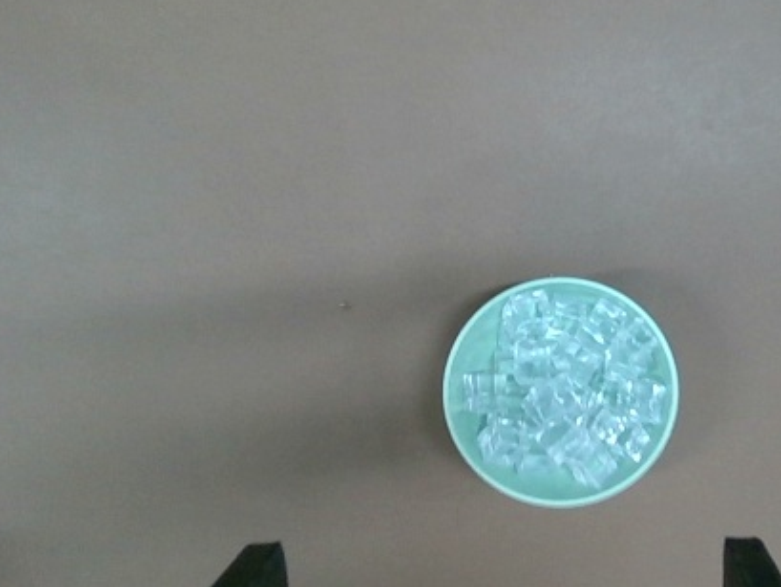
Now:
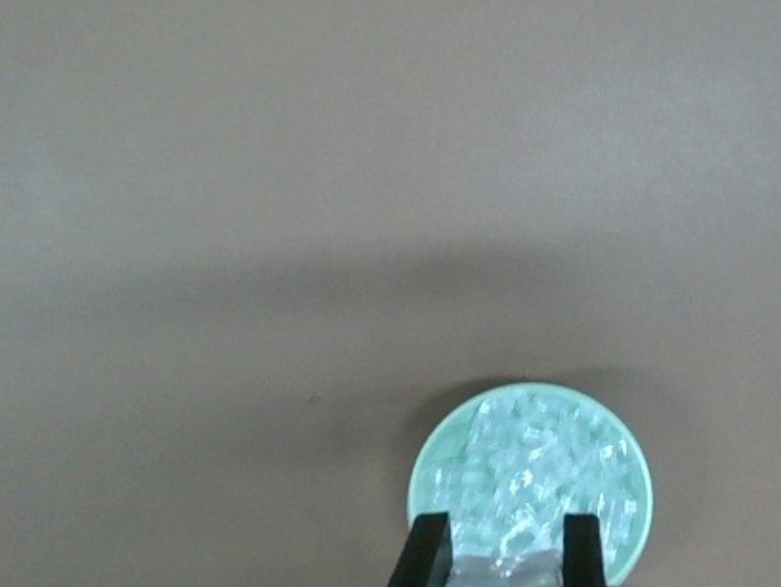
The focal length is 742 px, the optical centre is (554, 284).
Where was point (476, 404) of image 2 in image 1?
[502, 302]
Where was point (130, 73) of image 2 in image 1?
[155, 2]
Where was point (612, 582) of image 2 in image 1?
[644, 467]
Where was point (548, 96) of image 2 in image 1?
[560, 3]
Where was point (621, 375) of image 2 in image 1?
[643, 275]
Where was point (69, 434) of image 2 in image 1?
[115, 358]
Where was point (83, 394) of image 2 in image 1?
[125, 318]
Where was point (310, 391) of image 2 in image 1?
[343, 304]
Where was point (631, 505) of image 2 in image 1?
[659, 389]
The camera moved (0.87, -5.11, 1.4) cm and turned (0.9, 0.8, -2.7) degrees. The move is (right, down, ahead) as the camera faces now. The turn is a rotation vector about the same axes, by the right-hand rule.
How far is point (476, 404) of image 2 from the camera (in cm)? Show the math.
In image 1: (502, 302)
Lens distortion: small
With the camera's turn undone = (502, 302) rotated by (-0.9, -0.8, 2.7) degrees = (490, 311)
Parallax in y = 311 - 404 = -93 px
Pixels from centre = 311 - 284 = 27 px
Depth = (focal length * move down - pixels from centre * move ahead) / parallax = (742 * (-5.11) - 27 * 1.4) / (-93) = (-3791.62 - 37.8) / (-93) = -3829.42 / (-93) = 41.2 cm
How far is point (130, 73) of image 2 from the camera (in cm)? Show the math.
In image 1: (155, 2)
Lens distortion: small
With the camera's turn undone = (155, 2) rotated by (-0.9, -0.8, 2.7) degrees = (158, -5)
Parallax in y = -5 - 73 = -78 px
Pixels from centre = -5 - 284 = -289 px
Depth = (focal length * move down - pixels from centre * move ahead) / parallax = (742 * (-5.11) - (-289) * 1.4) / (-78) = (-3791.62 - (-404.6)) / (-78) = -3387.02 / (-78) = 43.4 cm
